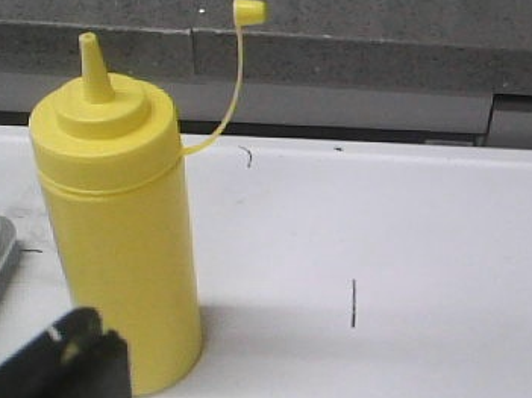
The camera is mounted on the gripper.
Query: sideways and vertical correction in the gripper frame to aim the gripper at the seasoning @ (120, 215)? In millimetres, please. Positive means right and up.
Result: (-98, -66)
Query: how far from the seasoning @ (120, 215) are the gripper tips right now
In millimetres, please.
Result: 224
